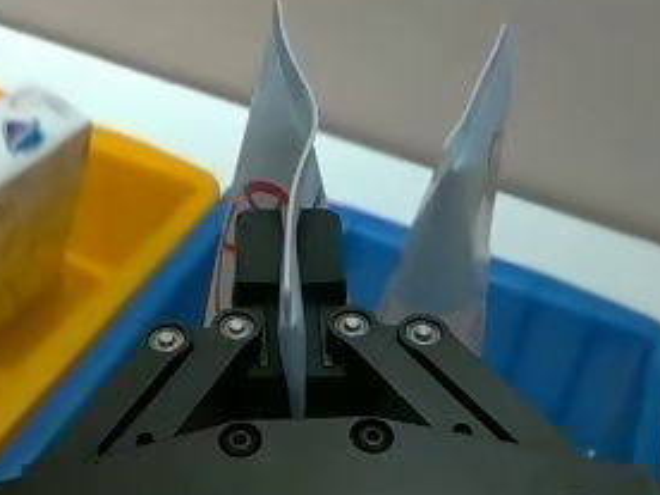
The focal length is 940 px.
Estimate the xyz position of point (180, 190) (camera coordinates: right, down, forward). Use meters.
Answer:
(-0.061, -0.023, 0.379)

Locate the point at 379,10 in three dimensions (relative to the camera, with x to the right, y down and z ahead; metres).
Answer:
(0.026, -0.125, 0.490)

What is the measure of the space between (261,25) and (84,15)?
12.2 centimetres

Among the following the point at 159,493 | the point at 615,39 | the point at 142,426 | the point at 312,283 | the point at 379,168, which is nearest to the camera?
the point at 159,493

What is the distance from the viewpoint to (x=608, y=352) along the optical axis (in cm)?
35.5

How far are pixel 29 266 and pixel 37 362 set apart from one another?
8.5 centimetres

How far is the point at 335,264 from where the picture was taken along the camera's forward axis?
165 mm

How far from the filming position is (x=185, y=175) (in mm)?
379

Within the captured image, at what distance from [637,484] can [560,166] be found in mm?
406

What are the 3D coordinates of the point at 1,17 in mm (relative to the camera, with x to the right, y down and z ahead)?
(-215, -149, 586)

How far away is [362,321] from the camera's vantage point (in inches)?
6.19

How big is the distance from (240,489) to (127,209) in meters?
0.293

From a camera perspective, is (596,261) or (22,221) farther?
(596,261)

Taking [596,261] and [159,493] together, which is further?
[596,261]

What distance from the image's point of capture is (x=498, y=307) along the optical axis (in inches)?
14.43

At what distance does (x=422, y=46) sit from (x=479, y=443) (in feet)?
1.297

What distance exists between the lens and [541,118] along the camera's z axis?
49.6 centimetres

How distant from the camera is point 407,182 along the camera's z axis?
530mm

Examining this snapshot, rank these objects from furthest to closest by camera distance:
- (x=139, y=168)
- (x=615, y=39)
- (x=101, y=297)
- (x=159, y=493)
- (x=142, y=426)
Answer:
(x=615, y=39), (x=139, y=168), (x=101, y=297), (x=142, y=426), (x=159, y=493)

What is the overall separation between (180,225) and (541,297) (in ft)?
0.443

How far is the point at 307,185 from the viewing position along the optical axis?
0.578ft

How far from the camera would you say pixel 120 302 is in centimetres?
31.7

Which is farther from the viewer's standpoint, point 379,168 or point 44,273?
point 379,168
